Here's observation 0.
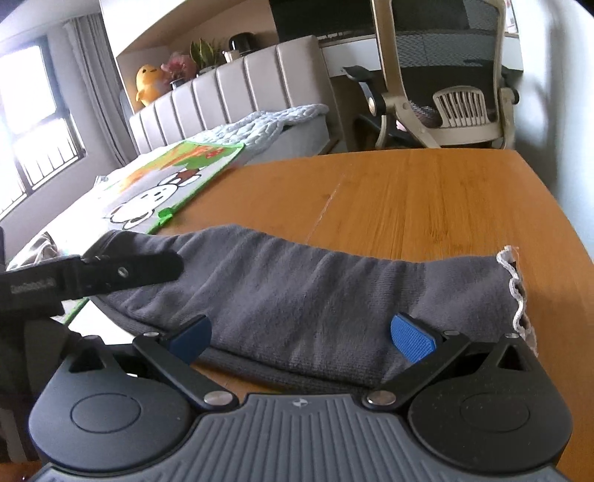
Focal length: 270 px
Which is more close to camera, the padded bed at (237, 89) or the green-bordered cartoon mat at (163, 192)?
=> the green-bordered cartoon mat
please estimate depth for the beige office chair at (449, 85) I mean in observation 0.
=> 62.5 cm
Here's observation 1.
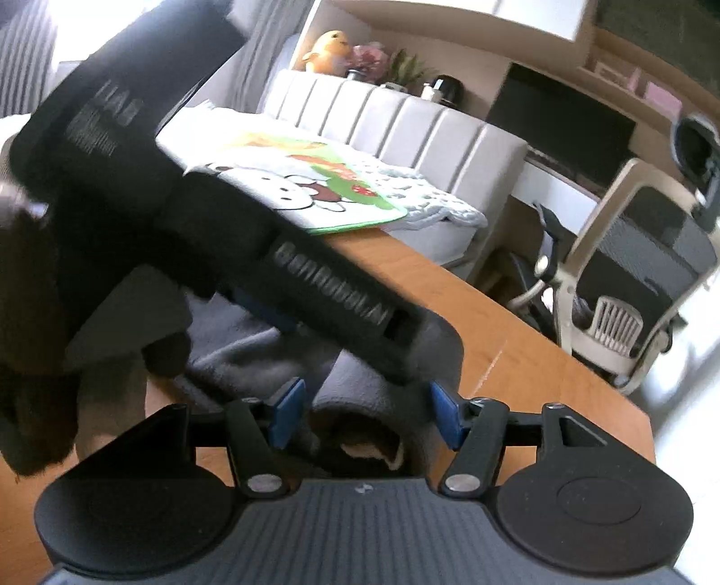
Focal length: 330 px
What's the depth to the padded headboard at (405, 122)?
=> 127.0 cm
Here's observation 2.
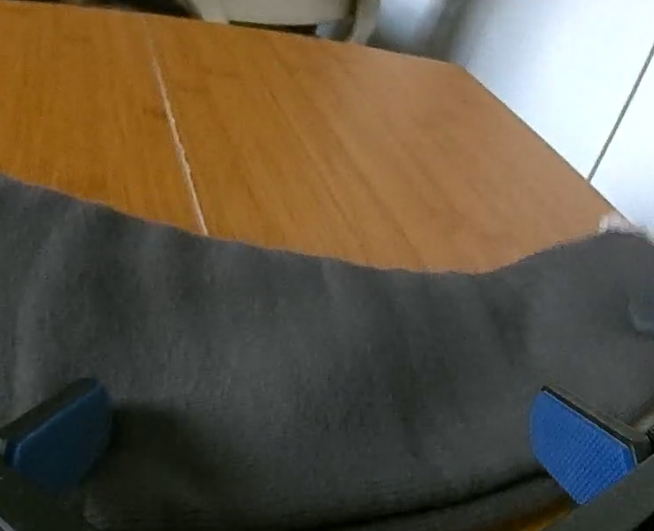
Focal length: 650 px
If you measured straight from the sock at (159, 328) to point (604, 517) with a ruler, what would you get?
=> 12.6 cm
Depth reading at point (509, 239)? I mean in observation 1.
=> 153.3 cm
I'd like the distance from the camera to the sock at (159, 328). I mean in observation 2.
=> 17.0 cm
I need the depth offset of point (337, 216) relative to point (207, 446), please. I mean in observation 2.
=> 13.8 cm
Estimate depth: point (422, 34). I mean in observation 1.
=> 157.6 cm
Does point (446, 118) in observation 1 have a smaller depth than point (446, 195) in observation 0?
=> no
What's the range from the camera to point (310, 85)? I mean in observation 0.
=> 108.3 cm
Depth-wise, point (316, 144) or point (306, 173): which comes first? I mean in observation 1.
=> point (306, 173)
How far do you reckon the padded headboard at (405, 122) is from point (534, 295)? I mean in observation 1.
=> 92.9 cm
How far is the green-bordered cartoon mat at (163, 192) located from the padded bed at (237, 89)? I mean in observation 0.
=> 96.9 cm
